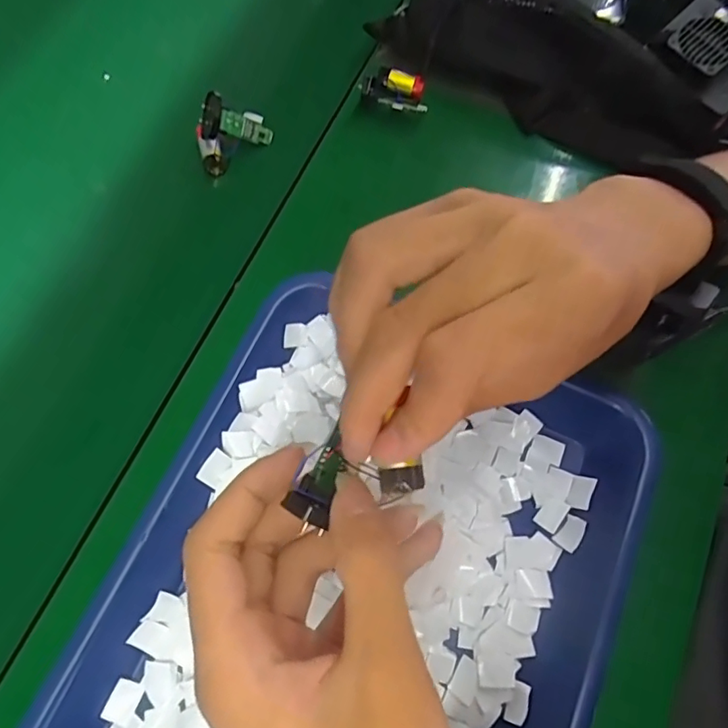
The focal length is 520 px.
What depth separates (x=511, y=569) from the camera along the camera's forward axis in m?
0.304

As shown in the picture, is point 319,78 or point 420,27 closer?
point 420,27

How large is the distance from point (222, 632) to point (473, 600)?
0.189m

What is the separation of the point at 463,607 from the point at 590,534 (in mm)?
84

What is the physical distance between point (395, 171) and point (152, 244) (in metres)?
0.267

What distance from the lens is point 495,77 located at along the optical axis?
1.334ft

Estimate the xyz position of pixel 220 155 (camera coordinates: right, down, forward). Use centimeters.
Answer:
(-11.0, -15.9, 40.1)

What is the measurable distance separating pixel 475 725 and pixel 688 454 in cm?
22.5

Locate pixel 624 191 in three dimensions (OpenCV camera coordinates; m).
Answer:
(0.108, -0.071, 0.217)

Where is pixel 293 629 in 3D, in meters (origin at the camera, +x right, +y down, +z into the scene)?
(-0.025, 0.094, 0.185)

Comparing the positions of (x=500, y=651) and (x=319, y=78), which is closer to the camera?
(x=500, y=651)

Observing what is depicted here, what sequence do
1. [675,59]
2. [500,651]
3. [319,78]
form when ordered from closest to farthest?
[500,651] → [675,59] → [319,78]

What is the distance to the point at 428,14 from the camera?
0.394 meters

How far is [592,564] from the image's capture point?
11.67 inches

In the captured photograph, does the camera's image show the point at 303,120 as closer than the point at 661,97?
No

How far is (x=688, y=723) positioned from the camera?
0.302 metres

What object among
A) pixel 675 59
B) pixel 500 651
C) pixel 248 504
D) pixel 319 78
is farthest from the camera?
pixel 319 78

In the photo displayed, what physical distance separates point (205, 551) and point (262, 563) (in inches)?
1.07

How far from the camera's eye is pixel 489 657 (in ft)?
0.951

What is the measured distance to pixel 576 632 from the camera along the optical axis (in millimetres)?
285

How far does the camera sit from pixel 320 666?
0.157 meters

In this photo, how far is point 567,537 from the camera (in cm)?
30.8

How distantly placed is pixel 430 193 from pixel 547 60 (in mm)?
122
